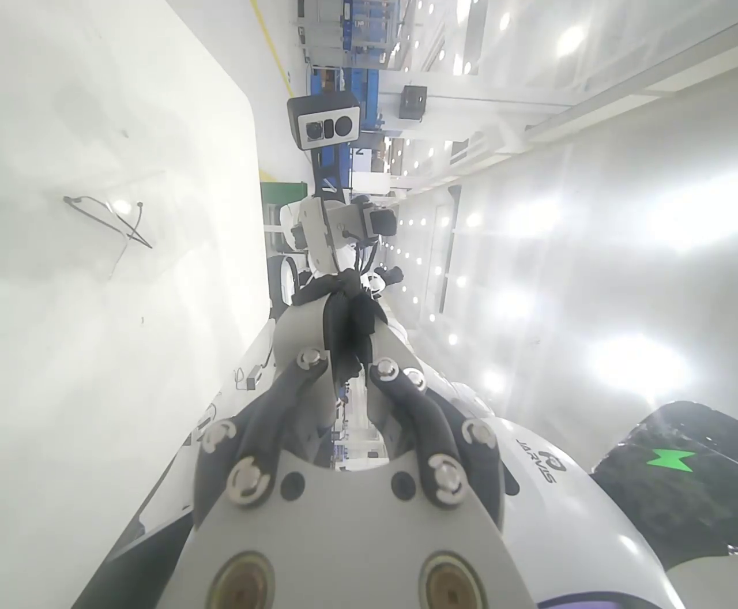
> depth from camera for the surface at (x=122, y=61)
roughly 28cm
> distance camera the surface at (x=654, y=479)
roughly 40cm
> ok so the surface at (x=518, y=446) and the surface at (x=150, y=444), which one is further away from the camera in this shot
the surface at (x=518, y=446)
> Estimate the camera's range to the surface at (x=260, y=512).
roughly 6cm
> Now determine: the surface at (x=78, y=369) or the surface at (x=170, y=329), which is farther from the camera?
the surface at (x=170, y=329)
